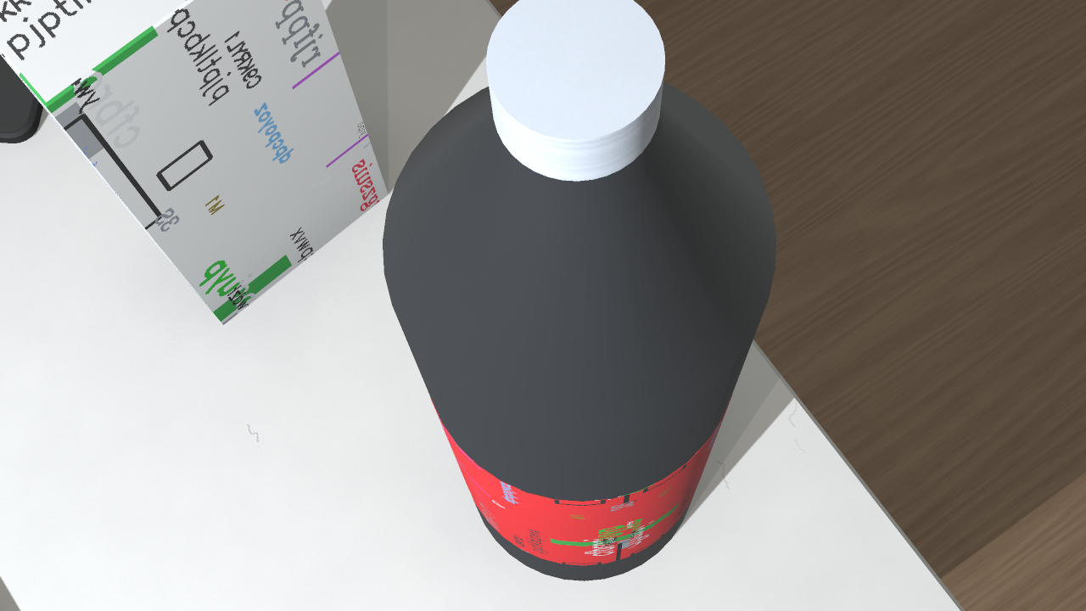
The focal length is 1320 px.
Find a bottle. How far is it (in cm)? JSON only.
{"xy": [579, 284], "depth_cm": 25.2}
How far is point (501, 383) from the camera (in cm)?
27.5
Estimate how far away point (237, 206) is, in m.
0.474
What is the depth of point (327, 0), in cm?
58.8
